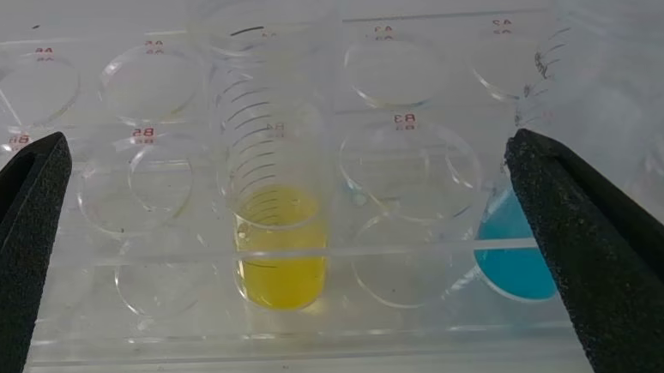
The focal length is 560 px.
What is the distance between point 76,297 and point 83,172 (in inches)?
2.29

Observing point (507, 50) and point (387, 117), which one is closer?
point (387, 117)

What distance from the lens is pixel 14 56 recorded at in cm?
26.4

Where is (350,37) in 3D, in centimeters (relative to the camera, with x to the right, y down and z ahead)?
(0.8, -7.6, 28.4)

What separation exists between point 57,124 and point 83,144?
1.9 cm

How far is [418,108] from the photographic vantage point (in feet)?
0.853

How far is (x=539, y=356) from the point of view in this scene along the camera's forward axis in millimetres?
204

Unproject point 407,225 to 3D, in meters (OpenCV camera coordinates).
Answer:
(0.028, 0.015, 0.225)

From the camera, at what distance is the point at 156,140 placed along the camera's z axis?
0.242 metres

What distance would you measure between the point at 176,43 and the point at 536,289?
0.202 m

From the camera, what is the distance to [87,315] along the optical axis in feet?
0.645

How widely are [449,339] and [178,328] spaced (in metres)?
0.097

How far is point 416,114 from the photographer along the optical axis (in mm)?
258

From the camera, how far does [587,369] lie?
20.3 cm

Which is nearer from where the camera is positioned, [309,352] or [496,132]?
[309,352]

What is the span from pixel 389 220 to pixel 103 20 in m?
0.187

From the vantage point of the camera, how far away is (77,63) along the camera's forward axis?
0.869 feet

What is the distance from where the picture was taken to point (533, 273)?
0.170 meters

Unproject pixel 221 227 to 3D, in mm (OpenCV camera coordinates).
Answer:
(-45, 16, 218)

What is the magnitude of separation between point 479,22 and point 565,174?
204mm

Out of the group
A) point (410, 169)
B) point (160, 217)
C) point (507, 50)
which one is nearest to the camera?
point (160, 217)

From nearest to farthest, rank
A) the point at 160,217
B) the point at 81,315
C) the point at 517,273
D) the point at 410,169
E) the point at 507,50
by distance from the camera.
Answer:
the point at 517,273, the point at 81,315, the point at 160,217, the point at 410,169, the point at 507,50

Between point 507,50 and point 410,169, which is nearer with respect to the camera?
point 410,169
